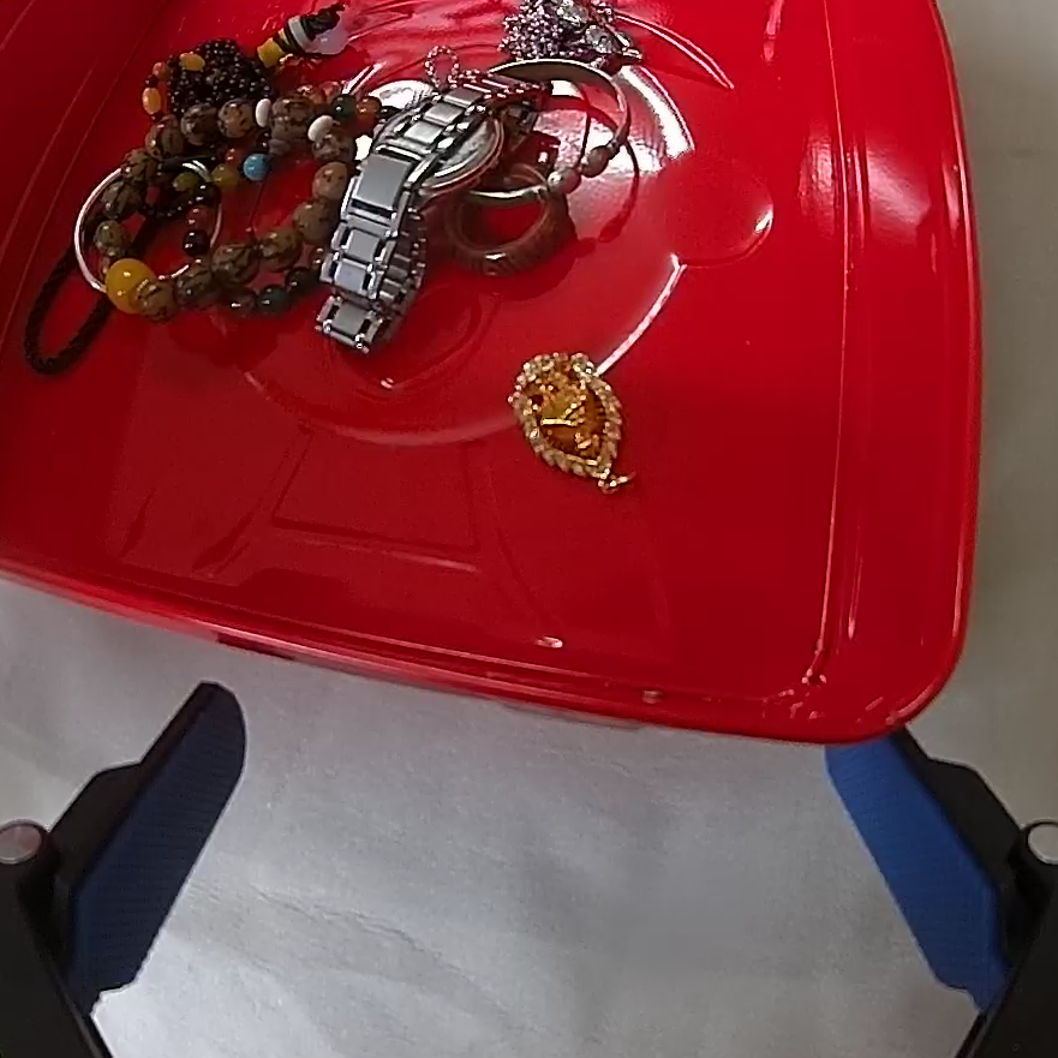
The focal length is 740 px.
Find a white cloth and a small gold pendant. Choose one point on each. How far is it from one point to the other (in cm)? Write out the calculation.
White cloth: pixel (476, 969), depth ≈ 12.8 cm
Small gold pendant: pixel (563, 401), depth ≈ 14.6 cm
Difference in the image plane ≈ 11.8 cm
Depth difference = 14.6 - 12.8 = 1.8 cm
Total distance = sqrt(difference in the image plane^2 + depth difference^2) = sqrt(11.8^2 + 1.8^2) = 11.9 cm
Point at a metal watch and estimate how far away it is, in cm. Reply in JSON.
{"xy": [443, 141], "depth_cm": 14.5}
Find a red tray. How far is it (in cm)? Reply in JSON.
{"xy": [770, 266], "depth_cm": 15.1}
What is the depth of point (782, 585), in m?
0.14
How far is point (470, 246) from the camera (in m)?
0.16
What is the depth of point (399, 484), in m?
0.16
